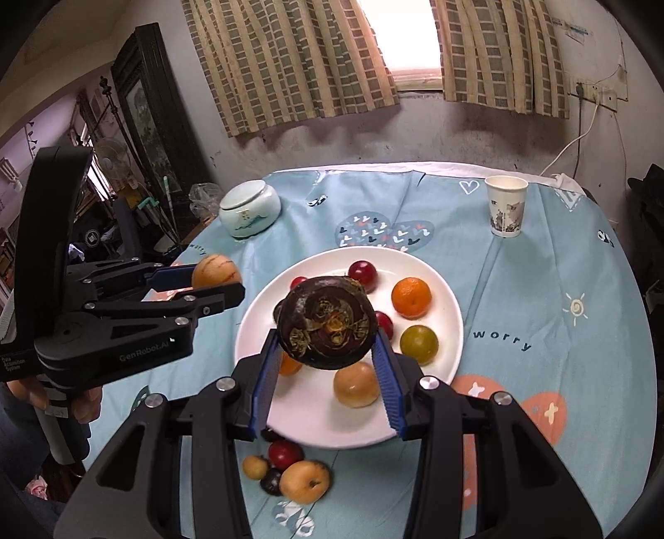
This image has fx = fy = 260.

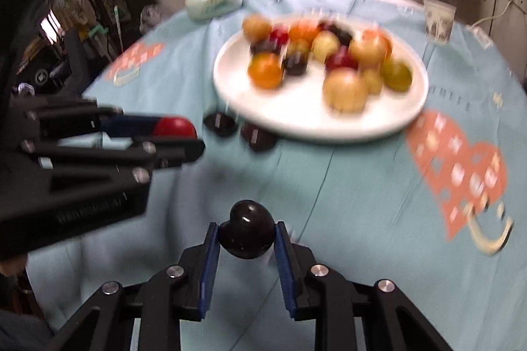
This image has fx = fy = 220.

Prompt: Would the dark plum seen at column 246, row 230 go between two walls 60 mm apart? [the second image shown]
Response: yes

